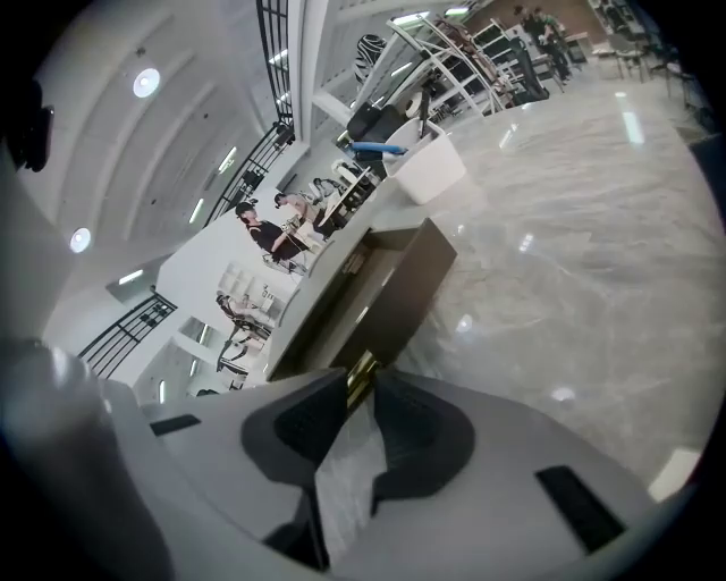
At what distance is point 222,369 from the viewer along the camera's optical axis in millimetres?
2536

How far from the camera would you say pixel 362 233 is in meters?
0.184

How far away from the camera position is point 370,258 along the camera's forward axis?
0.218 metres

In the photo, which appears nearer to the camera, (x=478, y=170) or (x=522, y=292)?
(x=522, y=292)

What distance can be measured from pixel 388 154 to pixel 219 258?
4187mm

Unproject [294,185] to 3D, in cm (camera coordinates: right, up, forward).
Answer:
(-208.3, 302.3, 446.4)

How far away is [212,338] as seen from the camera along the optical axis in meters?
4.700

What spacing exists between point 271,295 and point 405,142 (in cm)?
372.7

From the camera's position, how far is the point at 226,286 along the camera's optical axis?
10.403 feet

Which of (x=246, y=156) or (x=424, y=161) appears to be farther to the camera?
(x=246, y=156)

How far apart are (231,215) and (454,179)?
13.598ft

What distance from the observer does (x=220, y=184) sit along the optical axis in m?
5.003

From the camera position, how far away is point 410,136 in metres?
0.221

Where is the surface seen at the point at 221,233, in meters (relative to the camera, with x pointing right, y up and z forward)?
(-2.973, 1.119, 2.876)

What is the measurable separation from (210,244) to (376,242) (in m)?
4.283

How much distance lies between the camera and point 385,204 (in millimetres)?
341

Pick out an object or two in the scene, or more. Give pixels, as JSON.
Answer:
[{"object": "small brass-coloured knob", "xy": [361, 373]}]

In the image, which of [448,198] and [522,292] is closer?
[522,292]
